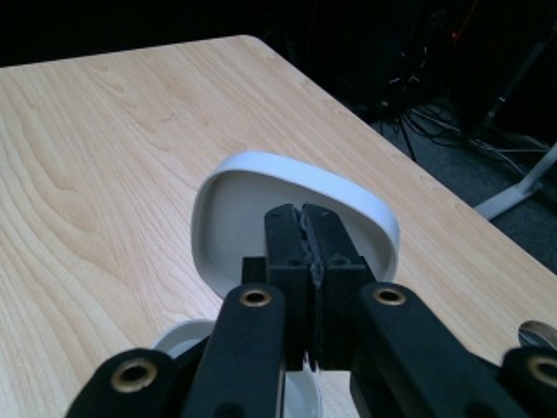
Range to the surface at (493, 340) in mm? 307
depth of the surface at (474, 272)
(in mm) 352
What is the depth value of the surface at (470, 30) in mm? 1635
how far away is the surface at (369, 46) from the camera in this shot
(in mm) 1482
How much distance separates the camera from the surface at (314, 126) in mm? 459
